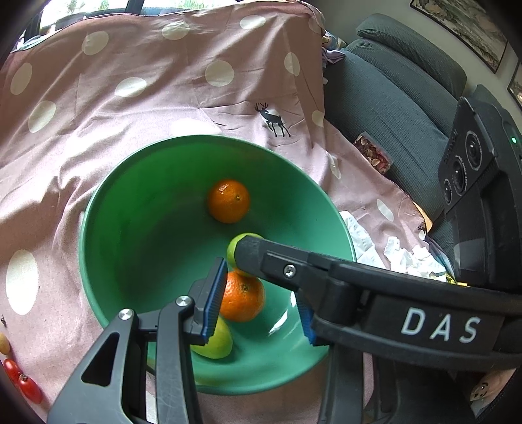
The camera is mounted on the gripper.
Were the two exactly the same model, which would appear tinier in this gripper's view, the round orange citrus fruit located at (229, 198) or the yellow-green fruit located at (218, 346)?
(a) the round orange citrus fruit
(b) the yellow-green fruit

(a) the round orange citrus fruit

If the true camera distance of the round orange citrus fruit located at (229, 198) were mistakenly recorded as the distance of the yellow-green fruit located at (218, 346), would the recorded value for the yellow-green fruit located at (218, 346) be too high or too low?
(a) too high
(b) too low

(a) too high

